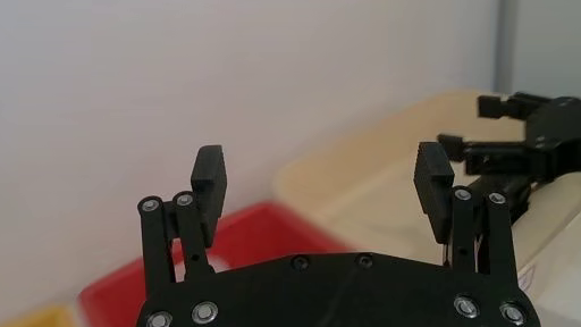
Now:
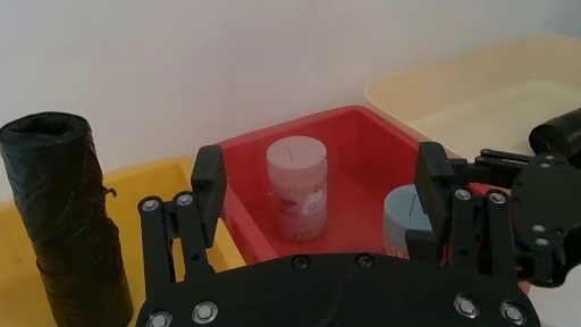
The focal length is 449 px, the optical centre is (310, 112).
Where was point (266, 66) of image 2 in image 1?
[159, 169]
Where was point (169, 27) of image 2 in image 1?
[31, 146]
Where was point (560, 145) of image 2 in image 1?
hidden
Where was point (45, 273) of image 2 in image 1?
out of view
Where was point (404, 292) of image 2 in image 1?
on the gripper
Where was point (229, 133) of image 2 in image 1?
[124, 250]
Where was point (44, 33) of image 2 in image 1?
out of view
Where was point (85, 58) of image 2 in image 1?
out of view
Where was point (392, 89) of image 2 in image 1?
[304, 171]
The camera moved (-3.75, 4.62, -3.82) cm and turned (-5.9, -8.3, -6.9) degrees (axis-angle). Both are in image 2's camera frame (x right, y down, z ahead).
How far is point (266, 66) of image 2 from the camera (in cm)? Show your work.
Match in image 1: (159, 169)
Lens distortion: small
Corrected for the turn = (159, 169) rotated by (5.9, 8.3, 6.9) degrees = (226, 107)
Parallax in y = 107 - 66 = 41 px
Pixels from centre = 107 - 112 = -5 px
Depth = (focal length * move down - pixels from centre * move ahead) / parallax = (449 * 4.62 - (-5) * (-3.82)) / 41 = (2074.38 - 19.1) / 41 = 2055.28 / 41 = 50.1 cm
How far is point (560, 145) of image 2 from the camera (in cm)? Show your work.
Match in image 1: hidden, so can't triangulate
Depth by eye ≈ 46.1 cm
